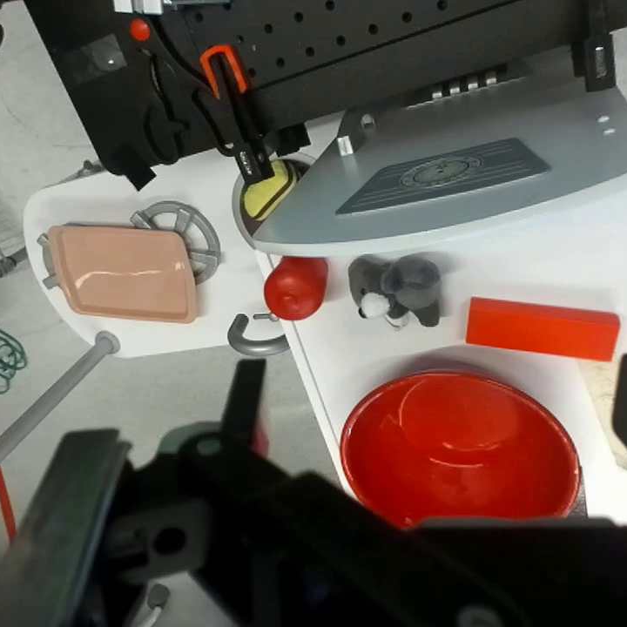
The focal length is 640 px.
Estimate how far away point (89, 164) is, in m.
0.960
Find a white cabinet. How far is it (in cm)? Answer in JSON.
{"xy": [366, 356], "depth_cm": 46.7}
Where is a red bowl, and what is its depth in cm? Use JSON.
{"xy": [461, 448], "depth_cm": 48.9}
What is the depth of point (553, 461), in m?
0.435
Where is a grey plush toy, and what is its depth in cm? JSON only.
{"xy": [413, 281], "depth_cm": 38.9}
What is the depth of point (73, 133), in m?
1.406
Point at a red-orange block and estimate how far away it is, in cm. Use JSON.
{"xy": [543, 328], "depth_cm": 40.6}
